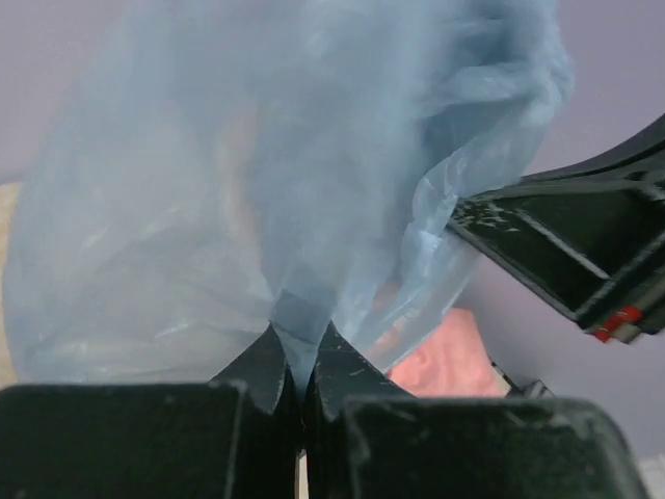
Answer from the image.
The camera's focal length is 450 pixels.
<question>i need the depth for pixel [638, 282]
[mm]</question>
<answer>191 mm.</answer>
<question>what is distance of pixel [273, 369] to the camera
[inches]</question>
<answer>3.4 in.</answer>
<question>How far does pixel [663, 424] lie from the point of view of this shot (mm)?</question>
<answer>769 mm.</answer>
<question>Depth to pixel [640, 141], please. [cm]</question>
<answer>21.0 cm.</answer>
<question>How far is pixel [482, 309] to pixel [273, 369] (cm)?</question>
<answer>87.3 cm.</answer>
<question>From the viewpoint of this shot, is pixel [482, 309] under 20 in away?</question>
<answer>No.</answer>
